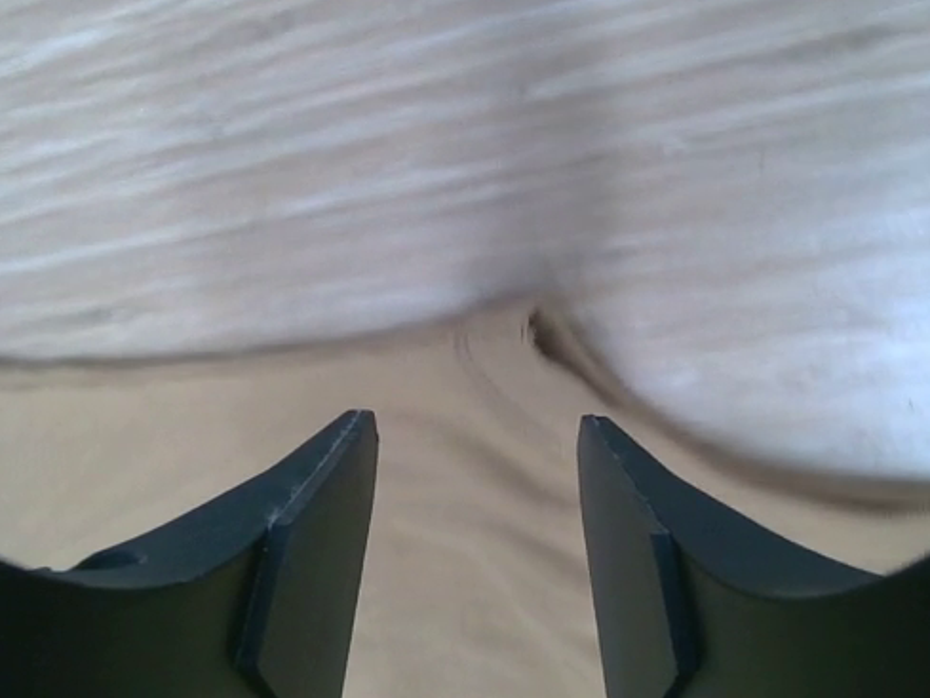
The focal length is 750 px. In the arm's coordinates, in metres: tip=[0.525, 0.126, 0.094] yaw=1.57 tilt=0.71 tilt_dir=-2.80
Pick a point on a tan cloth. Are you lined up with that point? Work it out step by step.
Tan cloth: at (472, 693)
Spot straight below the gripper: (541, 350)
Error right in the picture ≈ -0.022 m
Error up in the picture ≈ -0.122 m
Picture right, in the arm's axes = (cos(yaw), sin(yaw)) = (cos(1.57), sin(1.57)) = (0.001, 1.000)
Picture up, in the arm's axes = (-sin(yaw), cos(yaw)) = (-1.000, 0.001)
Move = error right × picture right + error up × picture up = -0.022 × (0.001, 1.000) + (-0.122) × (-1.000, 0.001) = (0.122, -0.022) m
Target = tip + move = (0.525, 0.126) + (0.122, -0.022) = (0.647, 0.104) m
Distance to move = √(0.122² + (-0.022)²) = 0.124 m
Lined up (within 0.02 m)? 0.124 ≥ 0.02, so no
